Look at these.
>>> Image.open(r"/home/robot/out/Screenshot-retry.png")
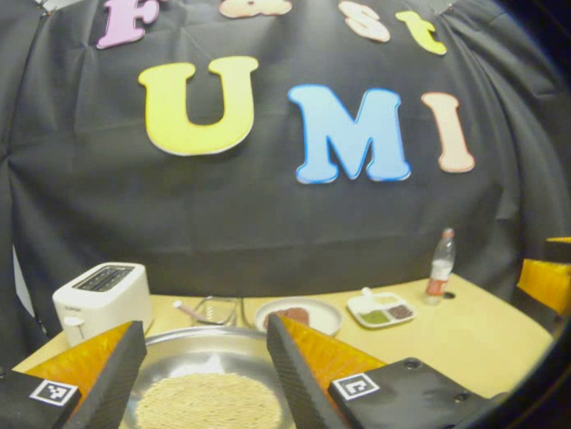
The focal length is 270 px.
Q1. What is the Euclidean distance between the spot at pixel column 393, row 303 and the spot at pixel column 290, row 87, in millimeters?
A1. The estimated distance from the spot at pixel column 290, row 87 to the spot at pixel column 393, row 303 is 730 mm.

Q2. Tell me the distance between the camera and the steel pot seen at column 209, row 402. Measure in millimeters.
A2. The range from the camera to the steel pot seen at column 209, row 402 is 274 mm.

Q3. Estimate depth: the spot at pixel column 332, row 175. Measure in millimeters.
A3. The distance between the lens and the spot at pixel column 332, row 175 is 724 mm.

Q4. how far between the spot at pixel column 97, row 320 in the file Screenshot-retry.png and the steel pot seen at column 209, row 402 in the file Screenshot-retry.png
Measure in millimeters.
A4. Measured in 3D, the distance from the spot at pixel column 97, row 320 in the file Screenshot-retry.png to the steel pot seen at column 209, row 402 in the file Screenshot-retry.png is 245 mm.

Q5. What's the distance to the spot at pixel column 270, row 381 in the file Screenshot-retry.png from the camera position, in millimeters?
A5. The distance from the camera to the spot at pixel column 270, row 381 in the file Screenshot-retry.png comes out to 331 mm.

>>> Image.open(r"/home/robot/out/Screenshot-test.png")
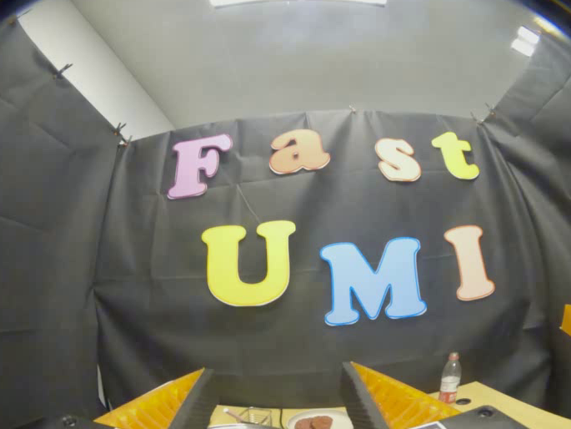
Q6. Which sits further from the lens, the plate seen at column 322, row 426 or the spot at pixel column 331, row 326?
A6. From the camera's viewpoint, the farther of the spot at pixel column 331, row 326 and the plate seen at column 322, row 426 is the spot at pixel column 331, row 326.

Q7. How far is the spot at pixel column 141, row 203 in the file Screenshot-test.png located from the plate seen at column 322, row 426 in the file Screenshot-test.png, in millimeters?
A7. The plate seen at column 322, row 426 in the file Screenshot-test.png lies at a distance from the spot at pixel column 141, row 203 in the file Screenshot-test.png of about 1219 mm.

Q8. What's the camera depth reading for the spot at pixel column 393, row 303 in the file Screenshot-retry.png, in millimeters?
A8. From the look of it, the spot at pixel column 393, row 303 in the file Screenshot-retry.png is 648 mm from the camera.

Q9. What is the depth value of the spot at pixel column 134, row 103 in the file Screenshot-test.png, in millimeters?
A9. The spot at pixel column 134, row 103 in the file Screenshot-test.png has a depth from the camera of 2068 mm.

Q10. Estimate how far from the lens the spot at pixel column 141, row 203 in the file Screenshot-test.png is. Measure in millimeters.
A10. The distance between the lens and the spot at pixel column 141, row 203 in the file Screenshot-test.png is 1096 mm.

